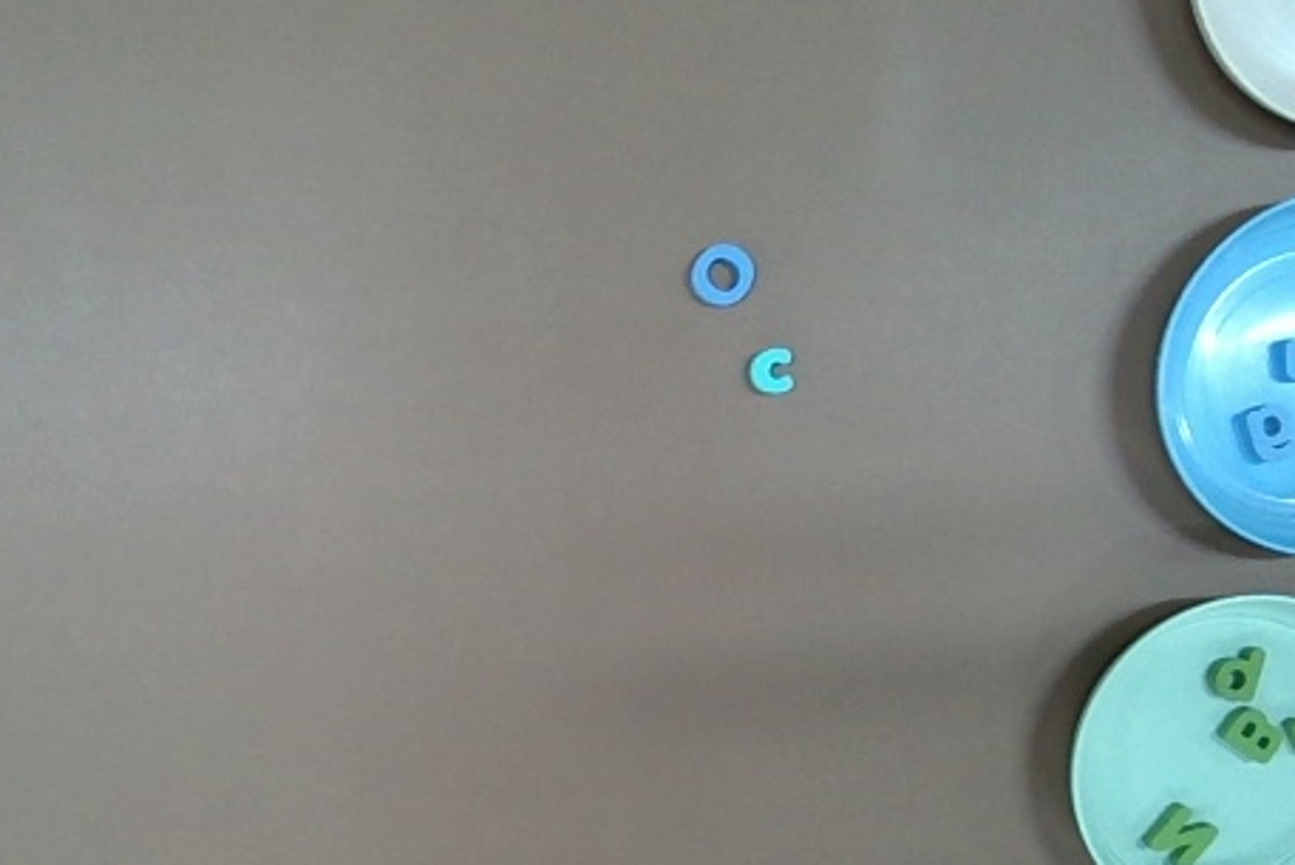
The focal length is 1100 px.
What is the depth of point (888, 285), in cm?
60.8
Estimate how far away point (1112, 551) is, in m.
0.63
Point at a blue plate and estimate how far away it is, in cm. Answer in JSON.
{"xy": [1276, 336], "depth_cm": 60.4}
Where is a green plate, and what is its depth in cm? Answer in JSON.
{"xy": [1276, 835], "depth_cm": 64.0}
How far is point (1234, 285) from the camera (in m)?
0.60
